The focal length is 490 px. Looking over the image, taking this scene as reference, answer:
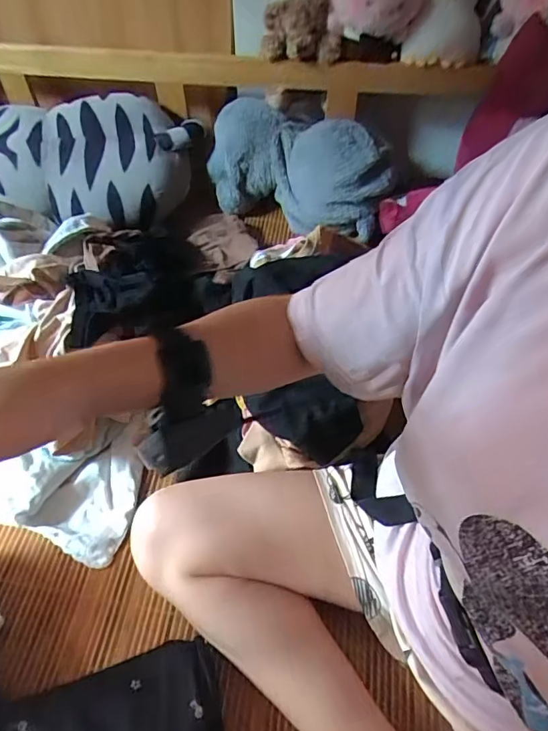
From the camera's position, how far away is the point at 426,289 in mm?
302

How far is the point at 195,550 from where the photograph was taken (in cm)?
52.9

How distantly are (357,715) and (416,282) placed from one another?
45.8cm

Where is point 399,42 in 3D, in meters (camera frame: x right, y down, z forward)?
(0.230, -0.594, 0.916)

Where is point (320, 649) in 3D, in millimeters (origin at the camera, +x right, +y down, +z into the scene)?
(50, 306, 528)

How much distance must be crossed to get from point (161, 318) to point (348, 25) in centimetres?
63.6

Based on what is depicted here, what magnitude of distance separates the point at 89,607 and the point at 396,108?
1.00 metres

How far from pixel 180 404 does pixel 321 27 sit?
2.956ft

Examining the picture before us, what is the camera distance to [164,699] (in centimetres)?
51.5

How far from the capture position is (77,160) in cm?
96.0

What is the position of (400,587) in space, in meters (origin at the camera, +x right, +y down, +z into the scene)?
(0.127, 0.223, 0.496)

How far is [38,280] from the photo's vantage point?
72.1 cm

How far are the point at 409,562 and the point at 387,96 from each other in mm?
856

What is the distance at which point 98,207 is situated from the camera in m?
1.00

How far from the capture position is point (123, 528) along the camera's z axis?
2.145 ft

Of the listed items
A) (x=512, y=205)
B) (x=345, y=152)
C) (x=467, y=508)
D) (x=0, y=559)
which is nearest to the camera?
(x=512, y=205)

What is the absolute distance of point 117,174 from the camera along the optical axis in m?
0.95

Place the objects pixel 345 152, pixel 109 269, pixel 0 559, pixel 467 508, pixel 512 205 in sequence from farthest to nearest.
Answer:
pixel 345 152 > pixel 109 269 > pixel 0 559 > pixel 467 508 > pixel 512 205

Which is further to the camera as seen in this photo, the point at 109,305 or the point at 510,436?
the point at 109,305

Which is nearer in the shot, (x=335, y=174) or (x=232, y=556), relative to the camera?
(x=232, y=556)

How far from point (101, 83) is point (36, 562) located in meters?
0.91

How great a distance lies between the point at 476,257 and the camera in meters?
0.27

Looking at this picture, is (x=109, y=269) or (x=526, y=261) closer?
(x=526, y=261)
